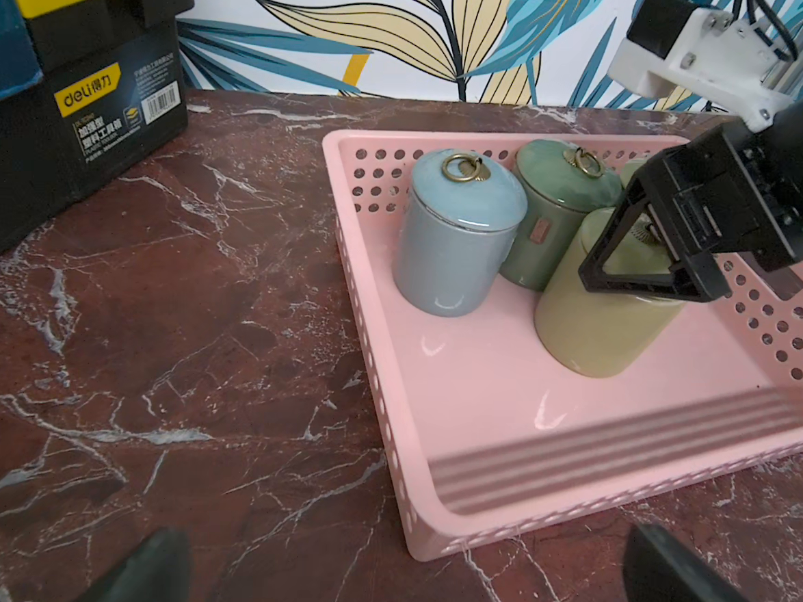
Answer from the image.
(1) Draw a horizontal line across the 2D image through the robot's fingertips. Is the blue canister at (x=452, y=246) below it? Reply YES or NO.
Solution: NO
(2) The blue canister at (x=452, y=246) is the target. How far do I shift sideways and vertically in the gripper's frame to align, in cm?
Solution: Right by 3.0 centimeters, down by 2.5 centimeters
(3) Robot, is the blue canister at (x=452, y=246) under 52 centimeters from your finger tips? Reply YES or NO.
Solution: YES
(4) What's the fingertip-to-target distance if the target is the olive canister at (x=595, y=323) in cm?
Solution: 24.3 centimeters
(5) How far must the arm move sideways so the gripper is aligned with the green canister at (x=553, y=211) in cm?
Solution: Right by 10.5 centimeters
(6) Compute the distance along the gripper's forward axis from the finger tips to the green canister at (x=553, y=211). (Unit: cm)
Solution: 24.8 centimeters
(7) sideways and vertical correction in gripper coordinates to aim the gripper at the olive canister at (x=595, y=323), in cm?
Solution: Right by 12.5 centimeters, down by 7.0 centimeters
